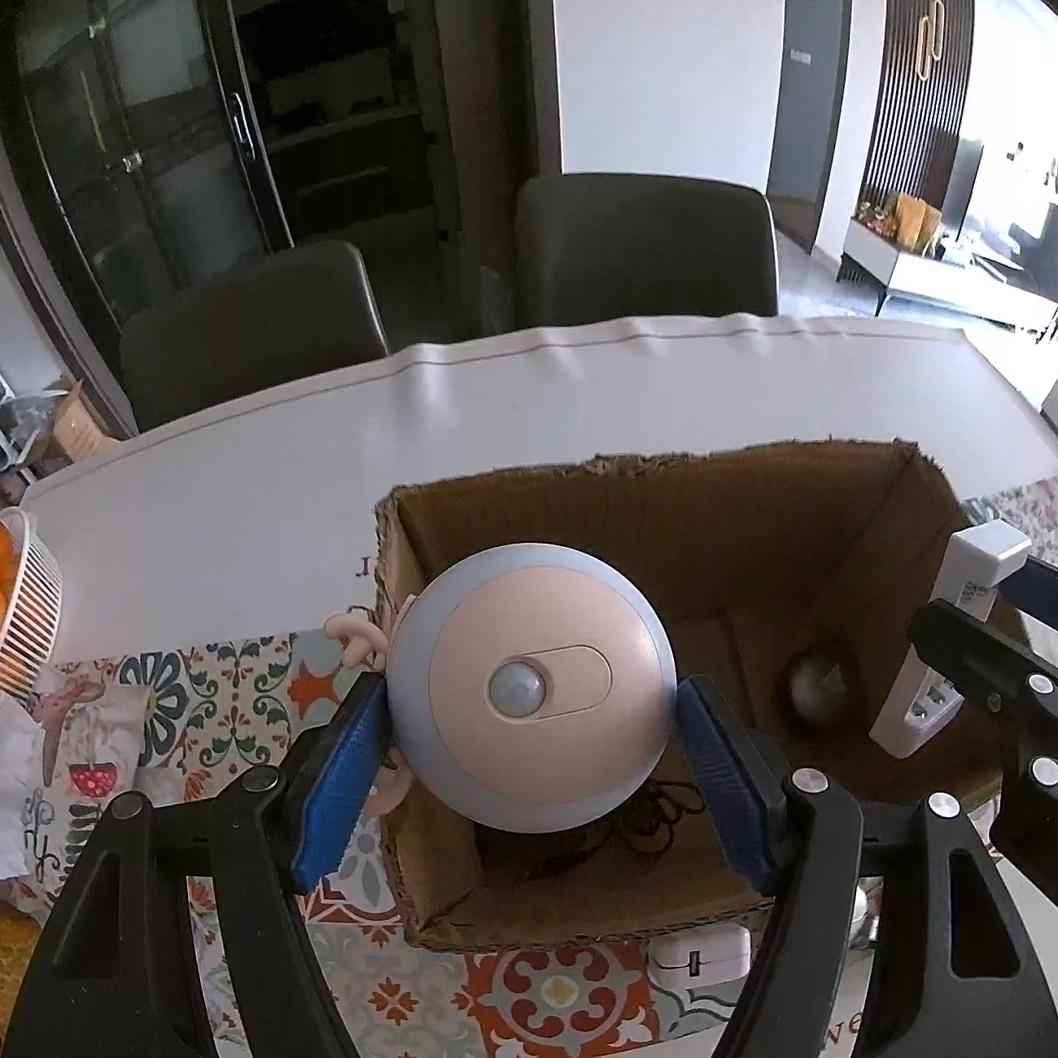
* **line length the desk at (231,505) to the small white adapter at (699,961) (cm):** 46.8
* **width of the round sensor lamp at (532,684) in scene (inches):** 2.6
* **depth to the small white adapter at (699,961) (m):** 0.163
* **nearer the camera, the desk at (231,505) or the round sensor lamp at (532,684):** round sensor lamp
